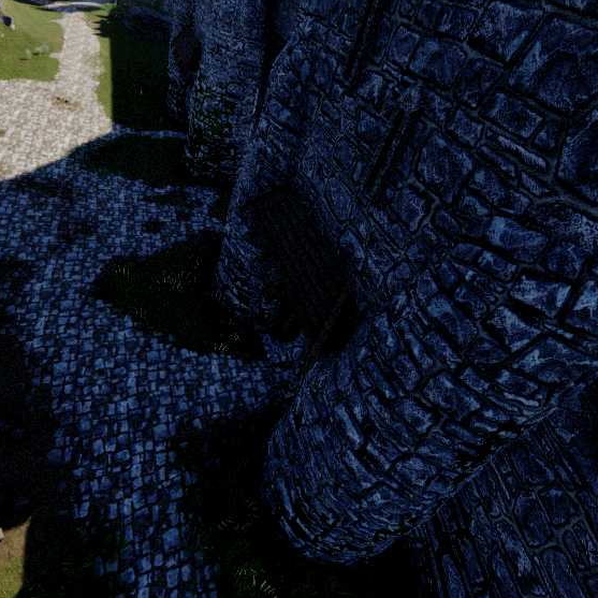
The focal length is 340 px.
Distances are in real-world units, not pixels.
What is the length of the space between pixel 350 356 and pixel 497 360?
9.87 feet

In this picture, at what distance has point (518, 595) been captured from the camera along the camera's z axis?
23.4 ft

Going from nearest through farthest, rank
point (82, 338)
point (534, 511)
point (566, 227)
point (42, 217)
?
point (566, 227), point (534, 511), point (82, 338), point (42, 217)

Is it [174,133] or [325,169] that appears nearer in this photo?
[325,169]

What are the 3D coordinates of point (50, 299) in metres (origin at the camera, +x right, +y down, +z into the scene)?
(-9.27, -0.02, 12.55)

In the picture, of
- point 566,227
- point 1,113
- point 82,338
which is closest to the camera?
point 566,227

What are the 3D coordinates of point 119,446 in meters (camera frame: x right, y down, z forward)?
(-5.21, 4.24, 10.02)

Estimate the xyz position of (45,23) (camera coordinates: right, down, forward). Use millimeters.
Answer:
(-25455, -27722, 32373)

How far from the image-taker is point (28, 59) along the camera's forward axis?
2560 centimetres

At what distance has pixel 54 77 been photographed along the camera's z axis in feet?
80.8

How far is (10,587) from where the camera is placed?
7.69m

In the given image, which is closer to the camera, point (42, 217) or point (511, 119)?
point (511, 119)

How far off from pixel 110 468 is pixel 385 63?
11.9 m

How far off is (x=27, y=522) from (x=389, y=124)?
40.0ft

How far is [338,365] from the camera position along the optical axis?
7.59 metres

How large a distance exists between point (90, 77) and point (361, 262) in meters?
31.4

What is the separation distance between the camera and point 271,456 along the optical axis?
10446mm

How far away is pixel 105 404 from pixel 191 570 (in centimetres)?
515

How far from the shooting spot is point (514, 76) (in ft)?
14.1

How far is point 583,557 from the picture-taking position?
6.08 meters

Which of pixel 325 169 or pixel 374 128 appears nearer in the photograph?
pixel 374 128

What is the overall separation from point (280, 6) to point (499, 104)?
1661 cm

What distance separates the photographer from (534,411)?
16.4 ft
